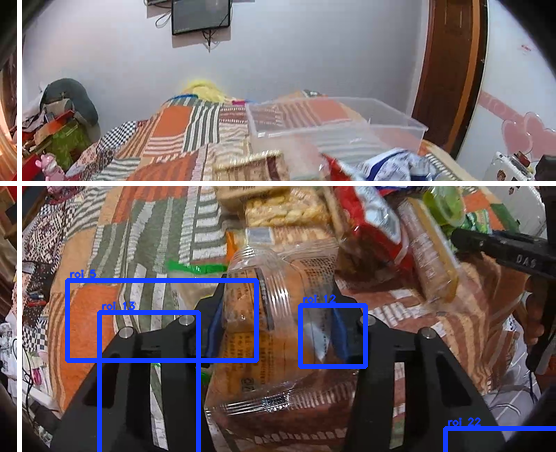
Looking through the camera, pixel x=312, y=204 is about 19.3 cm away.
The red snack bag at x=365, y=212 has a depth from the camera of 13.4 cm.
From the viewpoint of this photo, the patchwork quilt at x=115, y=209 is 29.3 cm away.
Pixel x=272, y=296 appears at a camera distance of 8.8 cm.
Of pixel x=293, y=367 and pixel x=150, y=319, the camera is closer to pixel x=293, y=367.
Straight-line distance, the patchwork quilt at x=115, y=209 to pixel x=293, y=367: 37.6 cm.
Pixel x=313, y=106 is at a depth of 33.4 cm.
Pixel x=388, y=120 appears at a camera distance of 31.2 cm.
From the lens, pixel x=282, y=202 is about 19.6 cm away.
